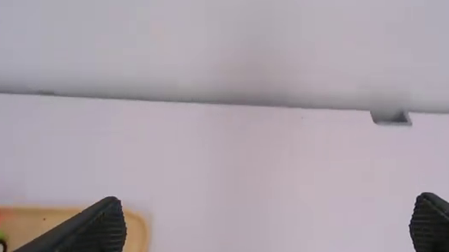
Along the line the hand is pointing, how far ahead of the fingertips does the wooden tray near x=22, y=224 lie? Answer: The approach depth from the fingertips to the wooden tray near x=22, y=224 is about 8.0 in.
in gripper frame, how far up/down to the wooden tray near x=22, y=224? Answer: The up/down offset of the wooden tray near x=22, y=224 from the tool axis, in the tool frame, is 9.0 in down.
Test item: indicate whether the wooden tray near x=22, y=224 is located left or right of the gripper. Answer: To bring the tool in line with the wooden tray near x=22, y=224, nudge it left.
